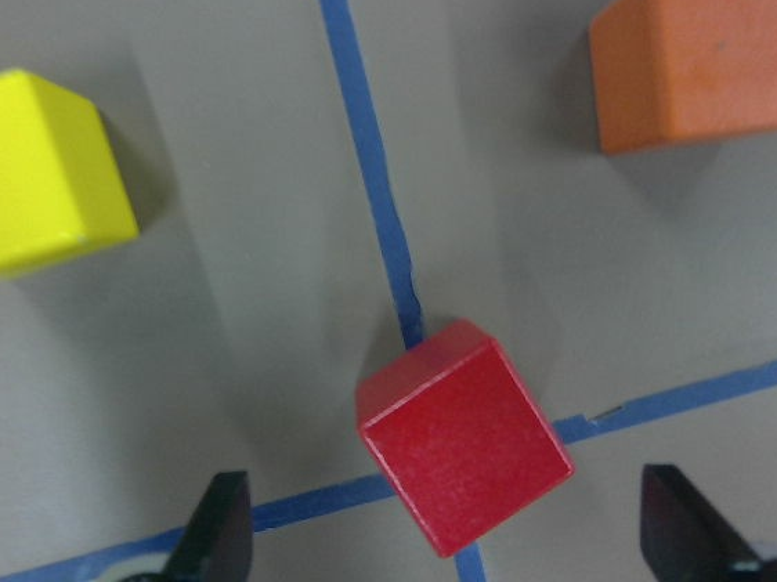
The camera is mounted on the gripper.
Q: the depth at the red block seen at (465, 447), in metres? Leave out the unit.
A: 0.210
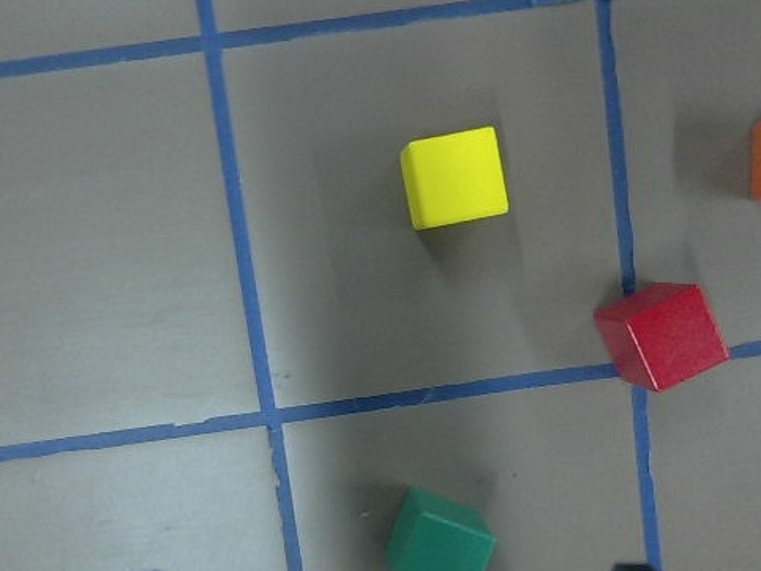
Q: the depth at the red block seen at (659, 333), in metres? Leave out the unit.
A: 0.446
